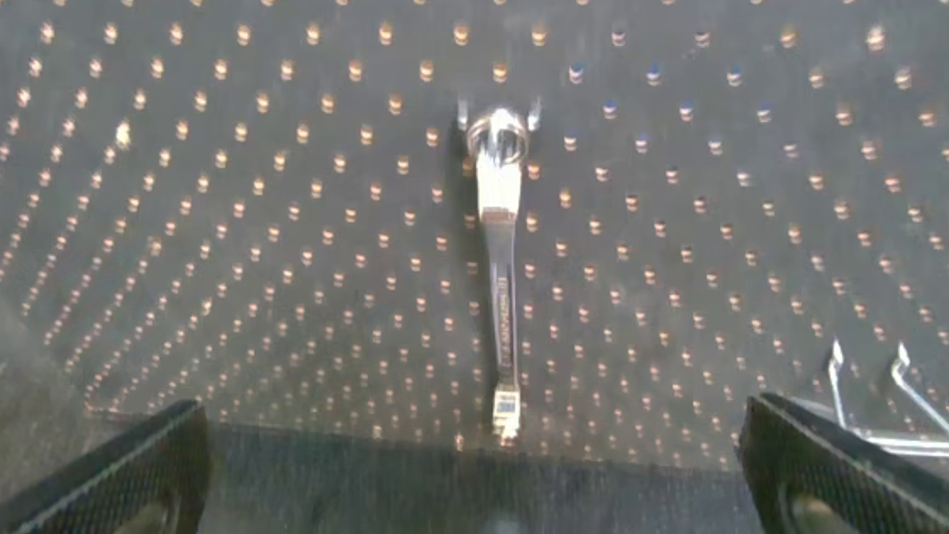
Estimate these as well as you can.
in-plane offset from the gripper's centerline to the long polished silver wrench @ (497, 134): 4mm right, 17mm up
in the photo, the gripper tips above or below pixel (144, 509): above
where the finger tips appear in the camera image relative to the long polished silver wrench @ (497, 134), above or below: below
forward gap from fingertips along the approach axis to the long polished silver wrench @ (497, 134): 123mm
